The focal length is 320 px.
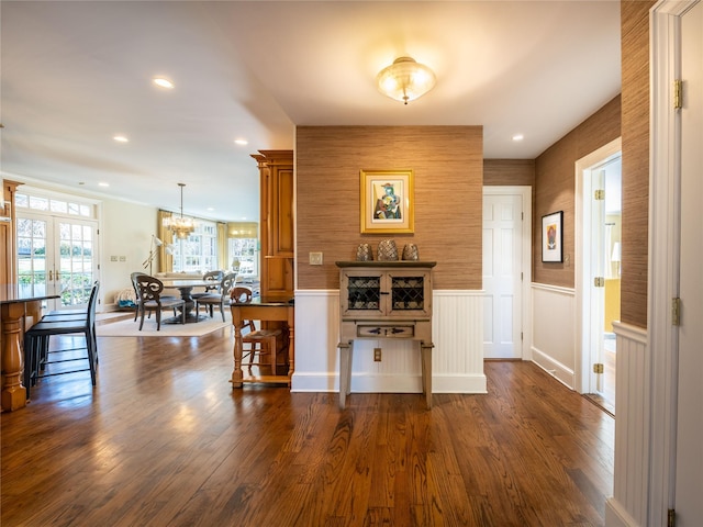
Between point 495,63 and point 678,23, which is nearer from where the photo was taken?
point 678,23

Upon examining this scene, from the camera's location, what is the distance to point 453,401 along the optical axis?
2771 millimetres

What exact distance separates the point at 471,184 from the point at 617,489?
2.26m

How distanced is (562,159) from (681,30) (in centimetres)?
236

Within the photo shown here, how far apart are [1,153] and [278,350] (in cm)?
473

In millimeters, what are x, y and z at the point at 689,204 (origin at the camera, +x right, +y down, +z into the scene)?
(1189, -207, 1129)

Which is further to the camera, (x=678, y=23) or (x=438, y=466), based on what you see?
(x=438, y=466)

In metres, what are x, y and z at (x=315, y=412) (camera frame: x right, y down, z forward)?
(-0.29, 1.20, 2.58)

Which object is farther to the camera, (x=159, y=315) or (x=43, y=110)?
(x=159, y=315)

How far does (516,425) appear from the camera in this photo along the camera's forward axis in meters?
2.36

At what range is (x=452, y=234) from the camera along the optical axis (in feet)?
9.56

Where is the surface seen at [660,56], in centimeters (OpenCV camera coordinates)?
(116, -78, 121)

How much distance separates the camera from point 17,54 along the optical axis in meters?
2.21

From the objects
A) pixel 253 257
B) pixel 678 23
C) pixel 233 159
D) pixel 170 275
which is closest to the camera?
pixel 678 23

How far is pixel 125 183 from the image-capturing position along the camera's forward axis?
6160 millimetres

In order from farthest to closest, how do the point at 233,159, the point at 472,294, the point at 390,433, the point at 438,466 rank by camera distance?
the point at 233,159 > the point at 472,294 > the point at 390,433 > the point at 438,466

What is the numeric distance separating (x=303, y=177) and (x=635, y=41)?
2.31m

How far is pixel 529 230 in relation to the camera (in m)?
3.88

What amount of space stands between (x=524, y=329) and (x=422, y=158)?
2494mm

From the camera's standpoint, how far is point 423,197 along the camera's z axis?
293 cm

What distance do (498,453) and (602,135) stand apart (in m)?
2.64

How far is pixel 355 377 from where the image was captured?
2.94 meters

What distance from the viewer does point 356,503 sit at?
1.60 metres
